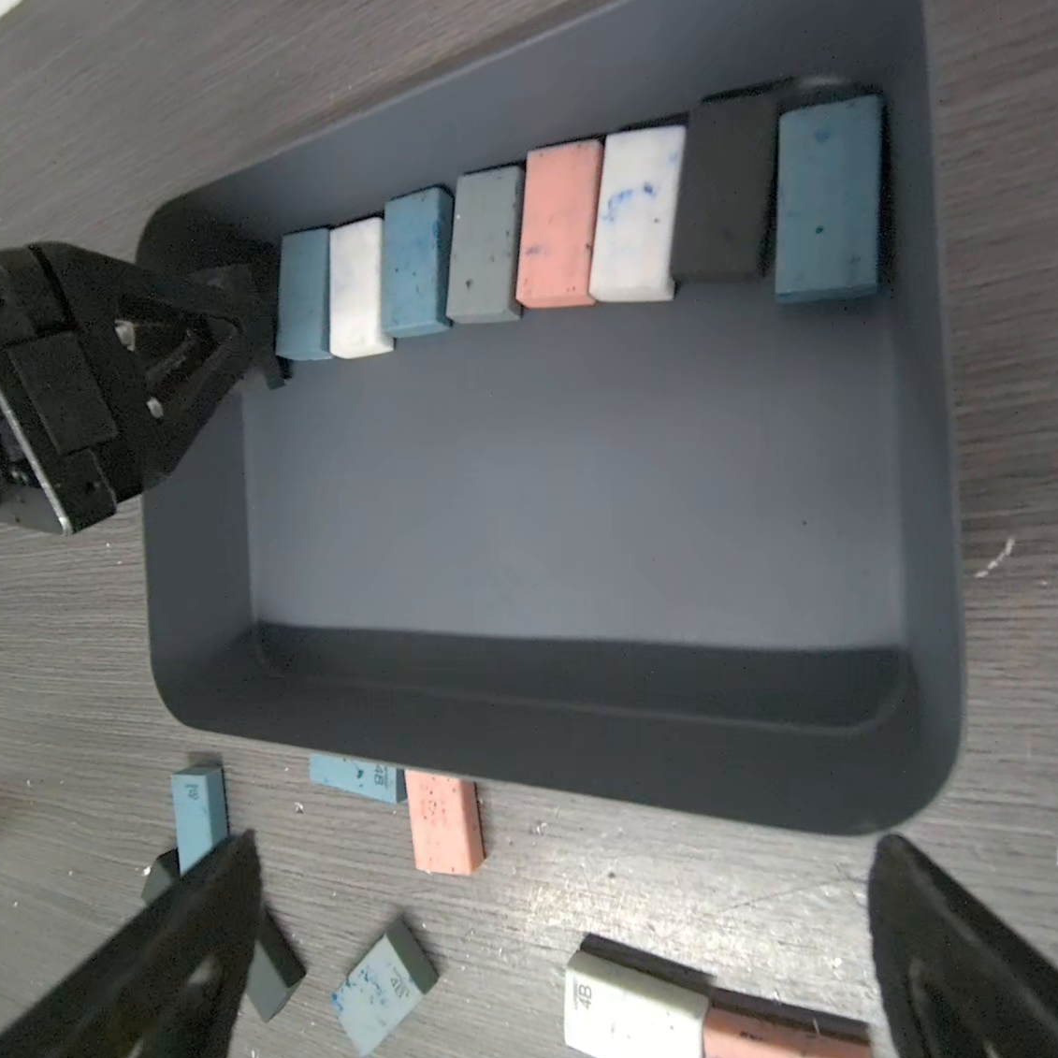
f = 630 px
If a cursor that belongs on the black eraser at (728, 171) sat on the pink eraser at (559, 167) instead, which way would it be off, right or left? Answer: Left.
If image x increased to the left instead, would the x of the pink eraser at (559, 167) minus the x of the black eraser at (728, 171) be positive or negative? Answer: Positive.
